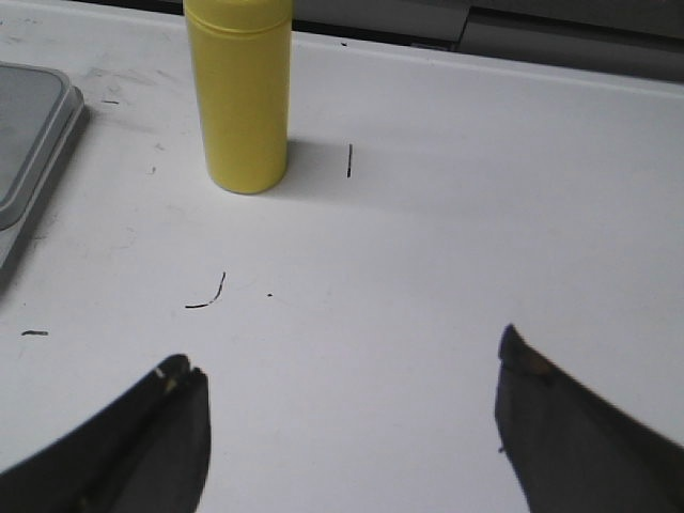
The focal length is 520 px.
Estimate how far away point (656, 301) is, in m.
0.400
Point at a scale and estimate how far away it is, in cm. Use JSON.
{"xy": [44, 112], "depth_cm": 38.7}
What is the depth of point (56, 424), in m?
0.305
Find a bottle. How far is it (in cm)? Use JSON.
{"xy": [241, 37], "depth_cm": 29.6}
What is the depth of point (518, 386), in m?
0.101
